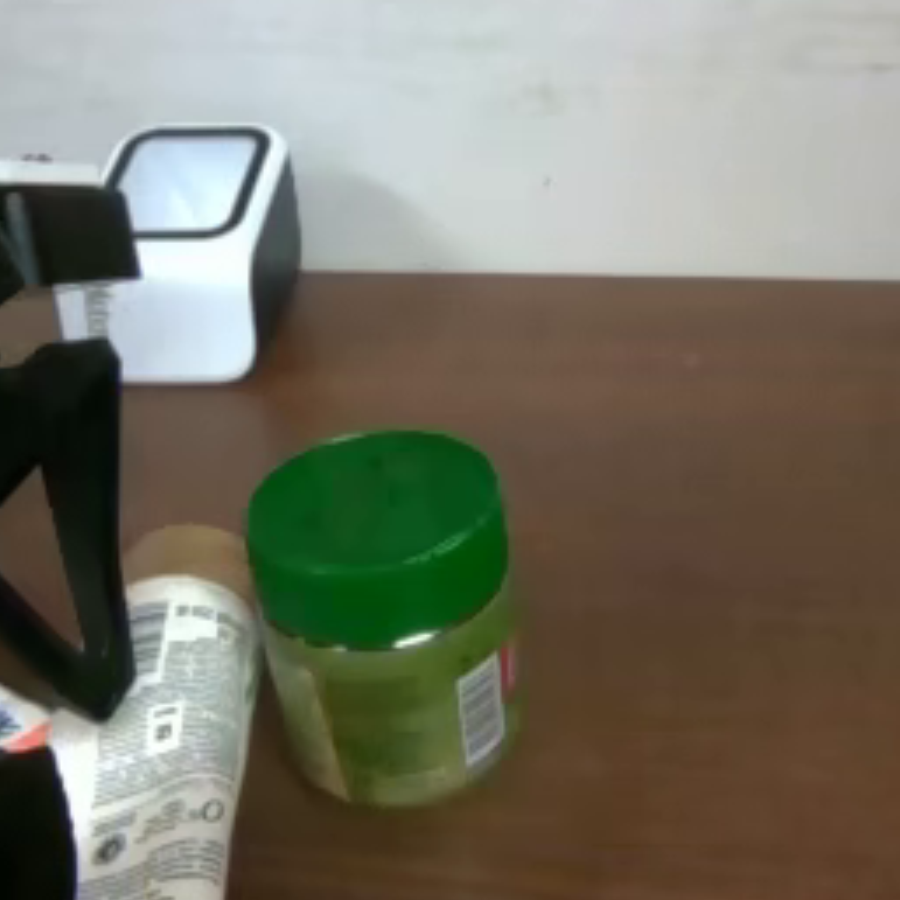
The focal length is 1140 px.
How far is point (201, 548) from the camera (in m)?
0.337
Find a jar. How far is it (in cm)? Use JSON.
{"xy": [376, 516], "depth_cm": 28.5}
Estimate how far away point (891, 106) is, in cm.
57.3
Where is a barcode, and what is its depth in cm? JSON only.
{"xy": [485, 684], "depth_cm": 30.0}
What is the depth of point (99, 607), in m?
0.239
